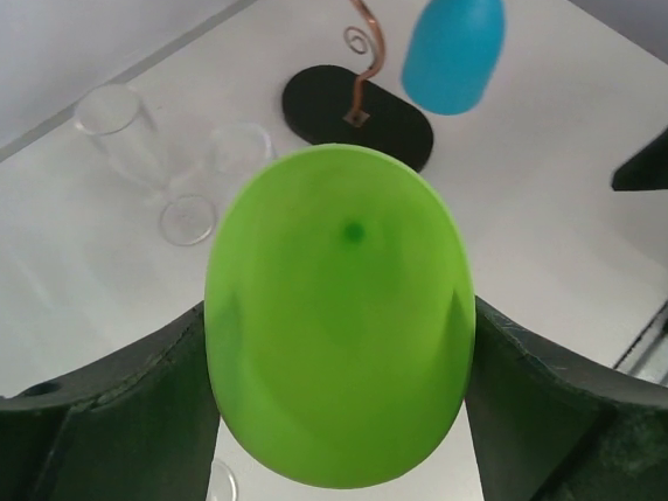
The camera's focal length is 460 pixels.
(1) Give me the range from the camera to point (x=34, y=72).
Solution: 588mm, roughly.
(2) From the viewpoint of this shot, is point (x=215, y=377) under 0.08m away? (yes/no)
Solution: no
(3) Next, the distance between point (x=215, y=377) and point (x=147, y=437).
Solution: I get 35mm.
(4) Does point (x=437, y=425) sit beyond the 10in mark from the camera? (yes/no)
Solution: no
